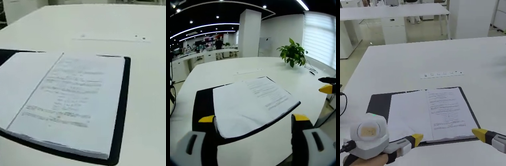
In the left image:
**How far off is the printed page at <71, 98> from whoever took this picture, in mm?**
It's 344 millimeters away.

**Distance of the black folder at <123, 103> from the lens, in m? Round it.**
Somewhere near 0.33 meters.

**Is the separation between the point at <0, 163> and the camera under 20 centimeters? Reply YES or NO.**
NO

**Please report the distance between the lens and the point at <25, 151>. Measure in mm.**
Roughly 261 millimeters from the viewpoint.

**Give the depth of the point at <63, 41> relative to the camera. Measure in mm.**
That's 596 millimeters.

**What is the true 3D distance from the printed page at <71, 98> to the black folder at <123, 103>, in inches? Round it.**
The distance is about 4 inches.

